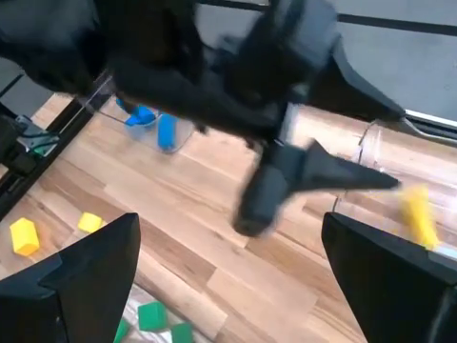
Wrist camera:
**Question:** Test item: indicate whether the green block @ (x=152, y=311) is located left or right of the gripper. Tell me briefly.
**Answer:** Horizontally, the green block @ (x=152, y=311) is offset from the gripper to the left.

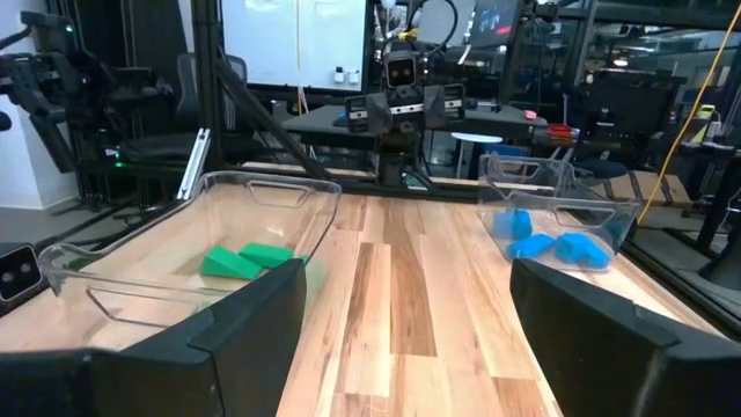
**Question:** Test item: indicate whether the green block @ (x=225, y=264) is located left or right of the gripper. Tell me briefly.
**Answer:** Horizontally, the green block @ (x=225, y=264) is offset from the gripper to the left.

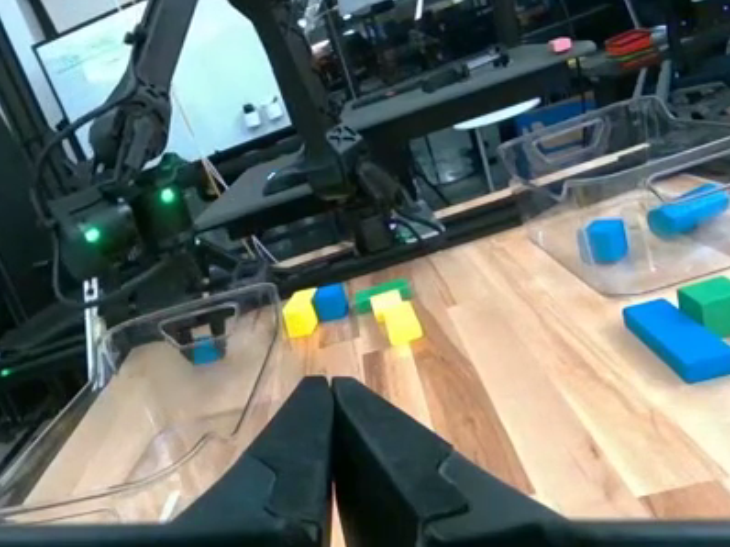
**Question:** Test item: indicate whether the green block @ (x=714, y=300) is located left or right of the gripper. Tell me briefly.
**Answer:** Horizontally, the green block @ (x=714, y=300) is offset from the gripper to the right.

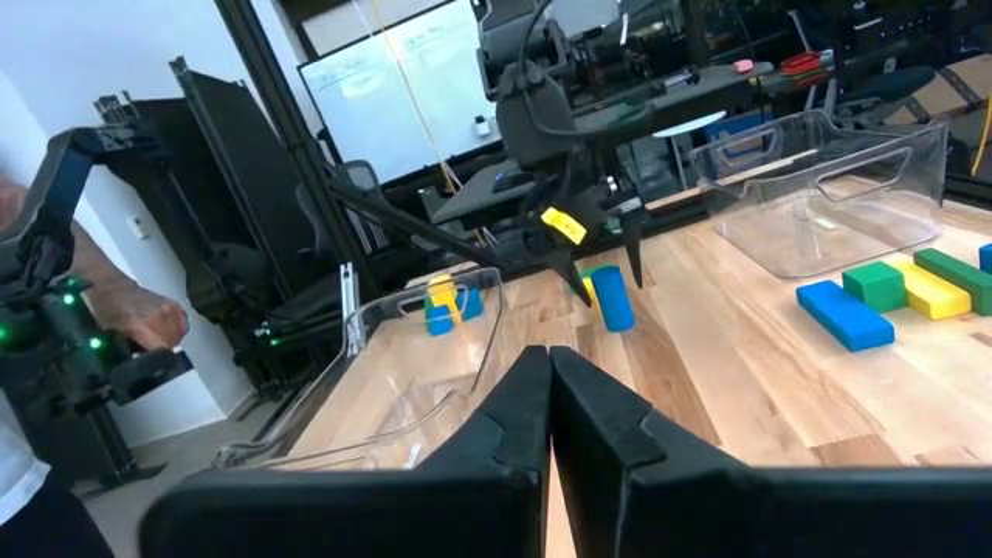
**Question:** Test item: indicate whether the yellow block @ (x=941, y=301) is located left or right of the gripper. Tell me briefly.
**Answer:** Horizontally, the yellow block @ (x=941, y=301) is offset from the gripper to the right.

